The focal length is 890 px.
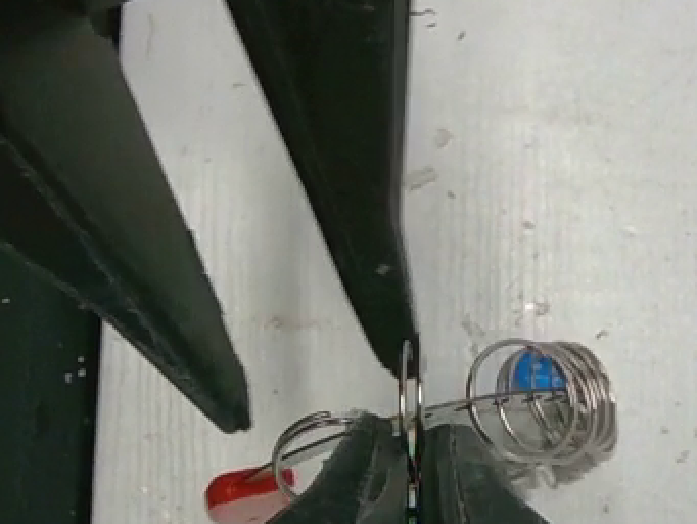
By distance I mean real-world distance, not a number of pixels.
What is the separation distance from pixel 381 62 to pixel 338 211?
0.078 ft

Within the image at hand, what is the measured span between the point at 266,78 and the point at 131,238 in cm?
3.6

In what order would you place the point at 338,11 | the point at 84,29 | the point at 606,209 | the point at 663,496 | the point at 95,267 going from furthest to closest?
1. the point at 606,209
2. the point at 663,496
3. the point at 84,29
4. the point at 95,267
5. the point at 338,11

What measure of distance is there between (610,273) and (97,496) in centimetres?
19.2

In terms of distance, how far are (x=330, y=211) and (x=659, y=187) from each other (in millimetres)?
221

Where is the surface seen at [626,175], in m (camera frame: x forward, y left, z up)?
(0.316, -0.101, 0.031)

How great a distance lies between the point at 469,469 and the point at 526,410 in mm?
167

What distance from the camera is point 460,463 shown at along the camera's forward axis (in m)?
0.11

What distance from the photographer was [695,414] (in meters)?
0.30

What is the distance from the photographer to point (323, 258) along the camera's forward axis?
0.31m

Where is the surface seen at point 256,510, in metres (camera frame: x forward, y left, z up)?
(0.291, 0.030, -0.082)

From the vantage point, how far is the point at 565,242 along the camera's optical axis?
0.31 meters

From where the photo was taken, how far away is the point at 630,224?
1.025 ft

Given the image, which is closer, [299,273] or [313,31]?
[313,31]

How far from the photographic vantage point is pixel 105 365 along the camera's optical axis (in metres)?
0.31

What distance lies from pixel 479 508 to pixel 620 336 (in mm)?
224

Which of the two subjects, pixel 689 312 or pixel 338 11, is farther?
pixel 689 312

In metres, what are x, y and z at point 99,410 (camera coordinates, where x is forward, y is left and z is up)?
(0.306, 0.084, -0.051)

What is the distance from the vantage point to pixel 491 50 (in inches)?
12.88

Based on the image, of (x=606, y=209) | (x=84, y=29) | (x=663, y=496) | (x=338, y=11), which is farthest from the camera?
(x=606, y=209)

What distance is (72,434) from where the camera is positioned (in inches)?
12.00

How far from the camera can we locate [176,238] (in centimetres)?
15.6

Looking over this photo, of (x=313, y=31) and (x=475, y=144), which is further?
(x=475, y=144)
